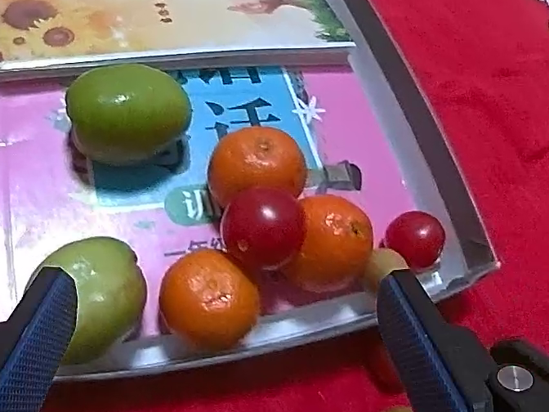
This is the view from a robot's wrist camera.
Prompt: Would turning the camera left reduce the error in centring the green fruit @ column 130, row 109?
Response: yes

Prompt: Placing a thin print of this photo face up on a lightbox and looking down, which side would the green fruit @ column 130, row 109 appear on: left or right?
Response: left

